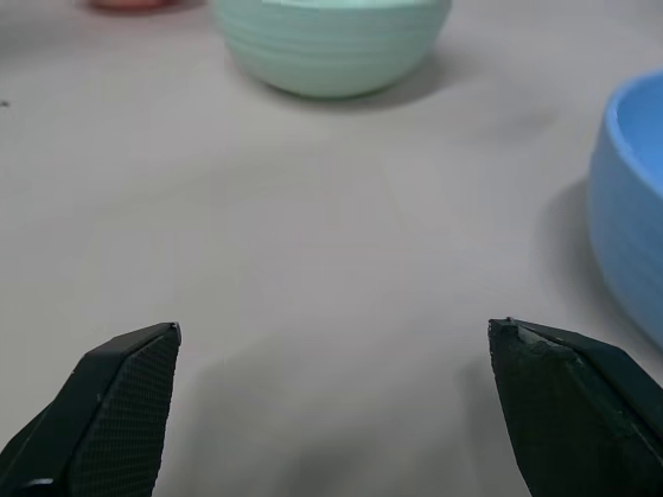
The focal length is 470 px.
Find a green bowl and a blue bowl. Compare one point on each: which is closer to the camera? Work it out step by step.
Green bowl: pixel (332, 40), depth ≈ 19.8 cm
Blue bowl: pixel (641, 205), depth ≈ 11.4 cm
Depths: 11.4 < 19.8
Closer to the camera: blue bowl
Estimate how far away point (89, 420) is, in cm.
6.3
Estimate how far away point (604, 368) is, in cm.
6.9
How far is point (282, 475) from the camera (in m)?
0.11
